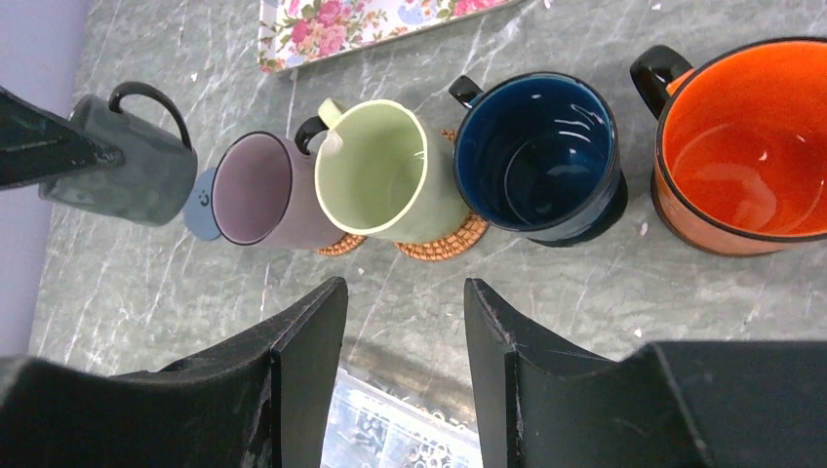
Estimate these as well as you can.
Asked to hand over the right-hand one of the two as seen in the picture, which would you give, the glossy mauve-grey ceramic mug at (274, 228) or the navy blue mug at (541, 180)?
The navy blue mug
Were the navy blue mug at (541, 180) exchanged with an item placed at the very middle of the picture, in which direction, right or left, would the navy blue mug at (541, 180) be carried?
Left
